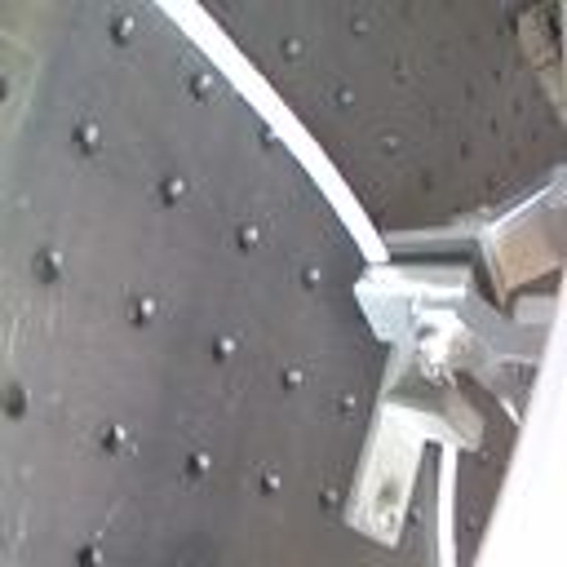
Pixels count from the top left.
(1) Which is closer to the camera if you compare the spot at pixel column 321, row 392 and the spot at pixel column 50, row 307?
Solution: the spot at pixel column 50, row 307
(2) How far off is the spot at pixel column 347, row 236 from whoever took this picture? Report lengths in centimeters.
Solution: roughly 15.4 cm
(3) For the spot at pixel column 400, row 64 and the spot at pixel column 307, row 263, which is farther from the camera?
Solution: the spot at pixel column 400, row 64
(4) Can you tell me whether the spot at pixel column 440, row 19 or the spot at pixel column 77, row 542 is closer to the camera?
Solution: the spot at pixel column 77, row 542
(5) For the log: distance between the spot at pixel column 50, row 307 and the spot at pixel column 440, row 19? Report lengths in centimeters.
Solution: roughly 18.5 cm
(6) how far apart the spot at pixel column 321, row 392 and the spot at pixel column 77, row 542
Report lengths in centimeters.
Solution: roughly 8.1 cm
